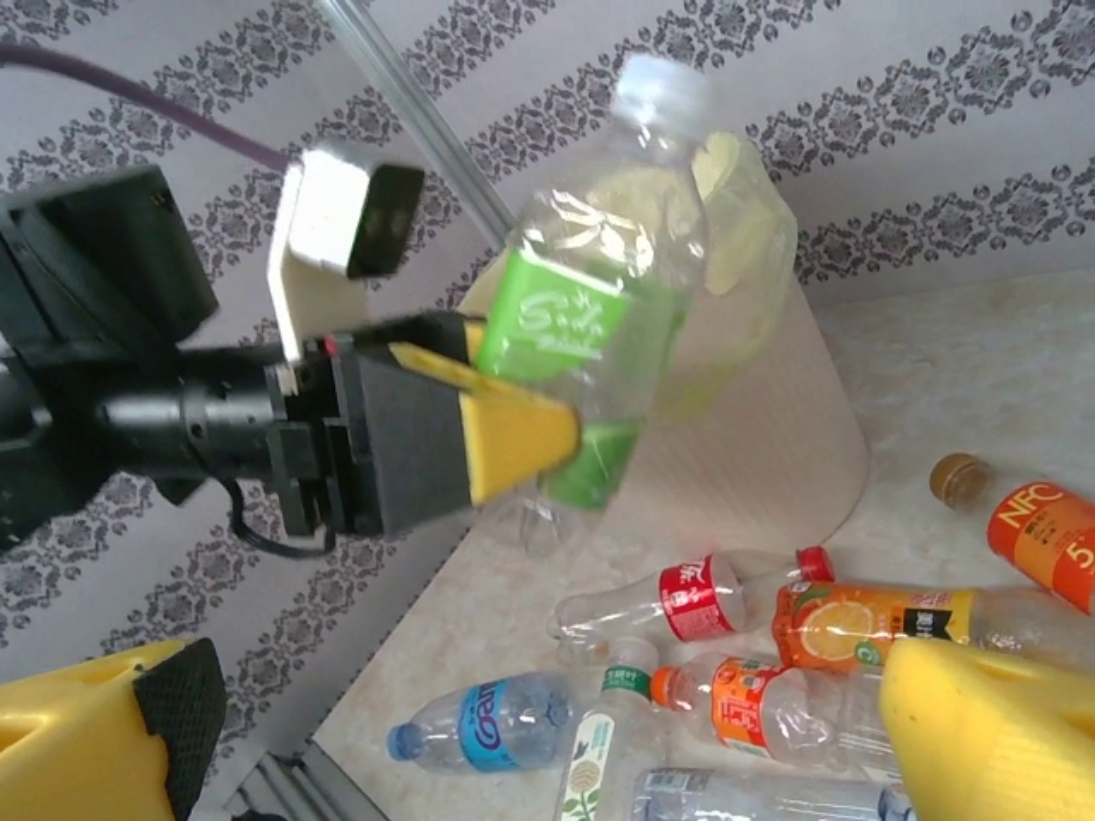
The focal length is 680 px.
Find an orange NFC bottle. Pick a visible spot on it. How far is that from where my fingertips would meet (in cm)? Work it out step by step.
Where the fingertips would meet: at (552, 671), depth ≈ 9.3 cm
Orange NFC bottle: at (1039, 525), depth ≈ 39.5 cm
Ahead = object depth - fingertip depth = 39.5 - 9.3 = 30.2 cm
Right of the fingertips ≈ 29.1 cm
Down from the fingertips ≈ 2.9 cm
Distance = √(ahead² + right² + down²) = √(30.2² + 29.1² + 2.9²) = 42.0 cm
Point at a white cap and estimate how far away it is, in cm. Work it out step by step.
Position in the image: (668, 94)
Edges: (618, 81), (710, 107)
Apparent size = √((710 - 618)² + (107 - 81)²) = 96 px
Physical size ≈ 2.9 cm
Distance from the camera = focal length × physical size / apparent size = 680 × 2.9 / 96 = 20.5 cm
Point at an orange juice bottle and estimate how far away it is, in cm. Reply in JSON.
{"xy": [842, 628], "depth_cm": 42.5}
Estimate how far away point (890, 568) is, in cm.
50.0
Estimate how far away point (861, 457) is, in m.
0.567
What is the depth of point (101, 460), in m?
0.273
